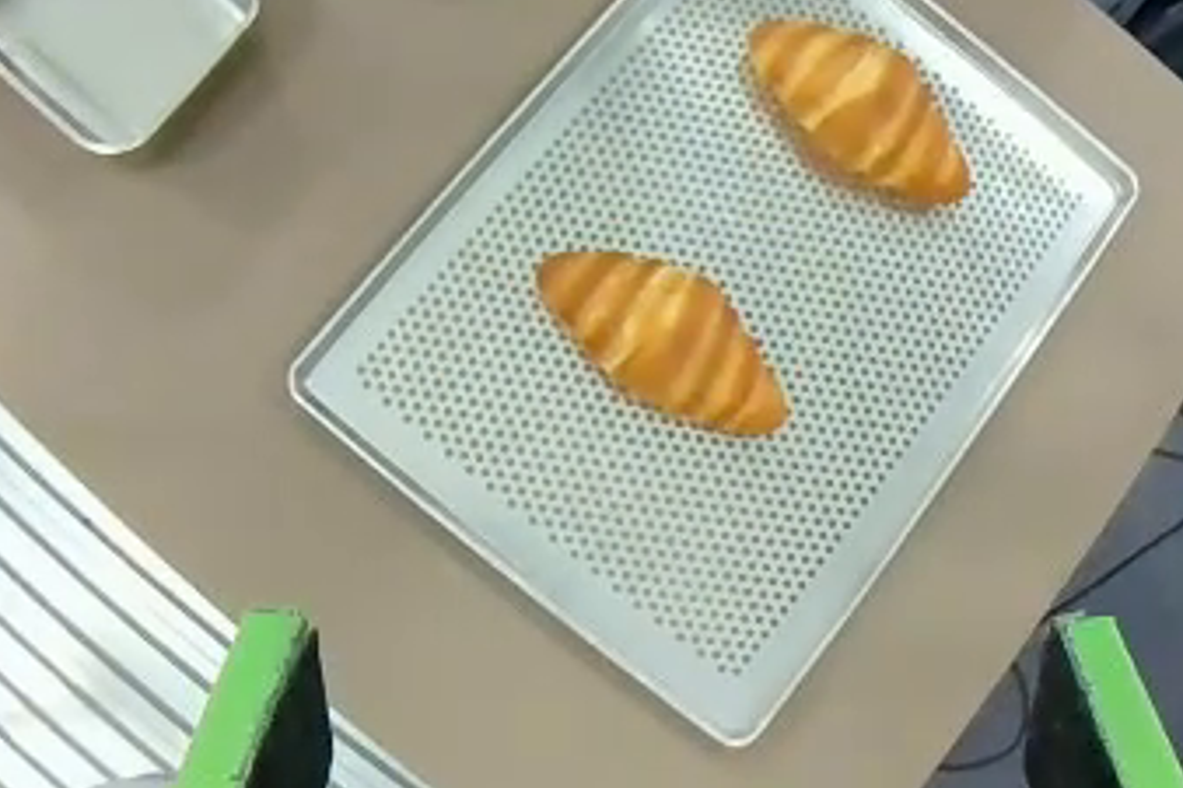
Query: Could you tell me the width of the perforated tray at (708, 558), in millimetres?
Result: 405mm
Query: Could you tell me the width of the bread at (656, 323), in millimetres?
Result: 68mm
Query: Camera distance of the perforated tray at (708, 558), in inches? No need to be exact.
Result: 26in
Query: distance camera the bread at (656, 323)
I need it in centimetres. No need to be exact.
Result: 63cm
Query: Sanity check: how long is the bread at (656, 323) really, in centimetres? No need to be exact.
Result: 14cm
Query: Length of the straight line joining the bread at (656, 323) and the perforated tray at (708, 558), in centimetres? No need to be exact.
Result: 13cm
